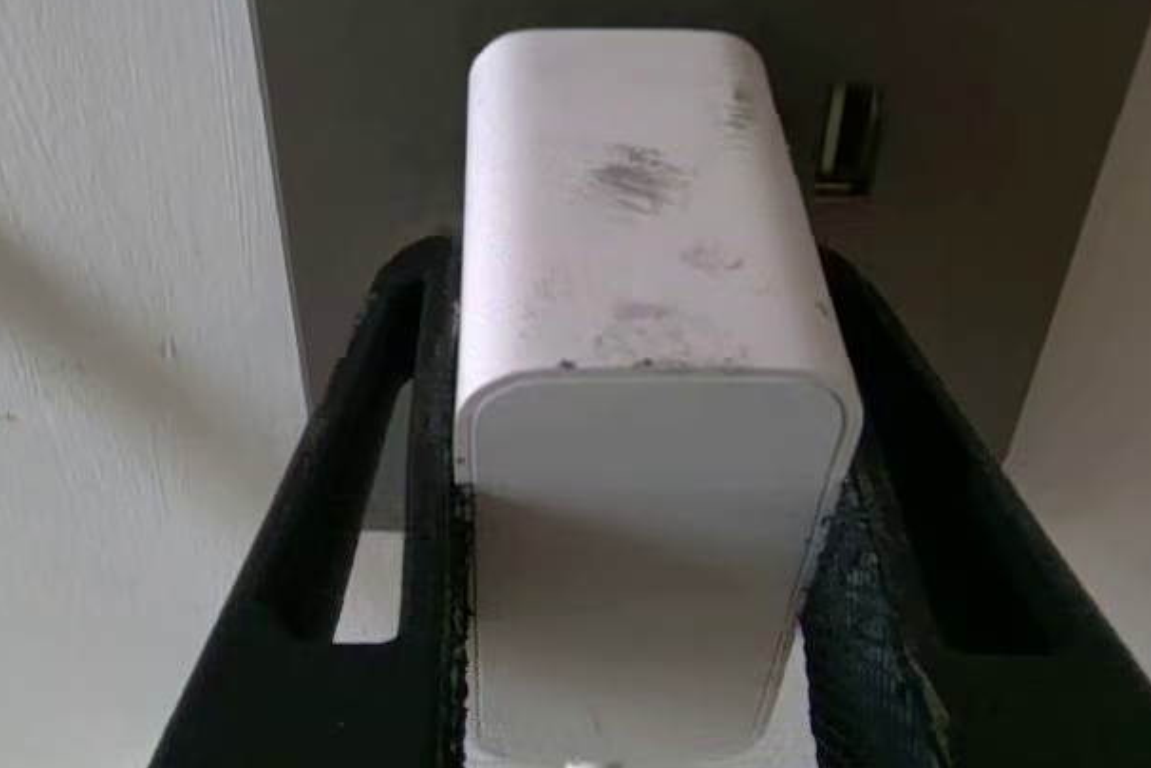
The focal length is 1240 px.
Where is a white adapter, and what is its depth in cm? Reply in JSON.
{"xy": [658, 419], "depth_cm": 9.0}
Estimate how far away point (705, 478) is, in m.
0.094
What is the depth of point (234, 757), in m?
0.072
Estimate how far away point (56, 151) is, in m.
0.146
